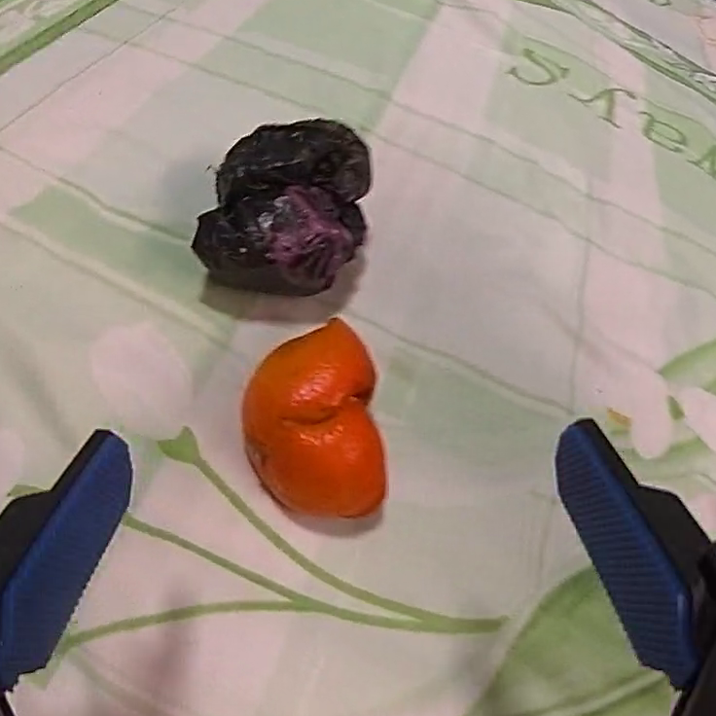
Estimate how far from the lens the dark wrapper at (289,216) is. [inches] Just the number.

8.9

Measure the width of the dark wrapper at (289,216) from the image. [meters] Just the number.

0.062

